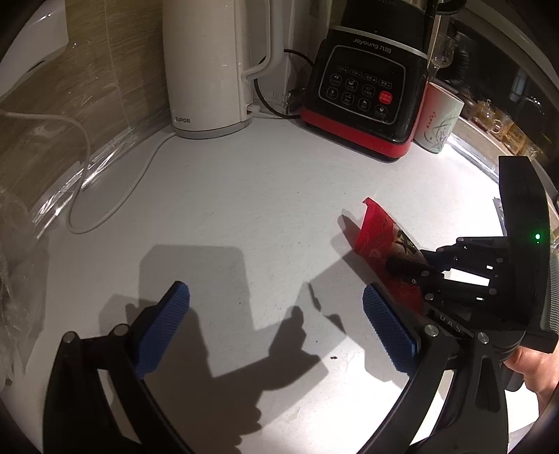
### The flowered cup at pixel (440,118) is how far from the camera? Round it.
about 28 centimeters

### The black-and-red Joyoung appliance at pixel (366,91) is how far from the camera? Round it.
about 24 centimeters

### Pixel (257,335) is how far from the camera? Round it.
about 15 centimeters

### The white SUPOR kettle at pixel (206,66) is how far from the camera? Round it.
about 22 centimeters

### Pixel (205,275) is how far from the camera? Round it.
about 18 centimeters

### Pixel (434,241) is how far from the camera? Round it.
about 21 centimeters

